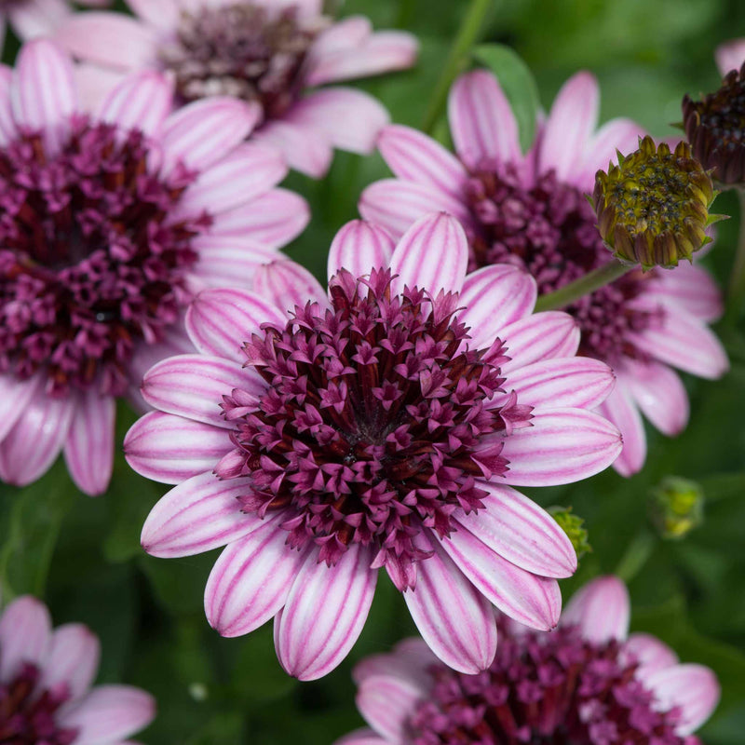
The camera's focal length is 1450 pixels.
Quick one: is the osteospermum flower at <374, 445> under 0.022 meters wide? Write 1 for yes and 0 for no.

0

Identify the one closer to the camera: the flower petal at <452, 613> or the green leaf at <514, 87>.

The flower petal, by the look of it.

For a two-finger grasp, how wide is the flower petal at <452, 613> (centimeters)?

0.8 centimeters or so.

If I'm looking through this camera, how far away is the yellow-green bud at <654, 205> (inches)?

Roughly 6.1 inches from the viewpoint.

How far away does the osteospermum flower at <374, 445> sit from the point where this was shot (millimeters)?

Roughly 163 millimeters.

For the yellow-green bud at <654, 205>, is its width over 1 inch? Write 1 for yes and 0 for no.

0

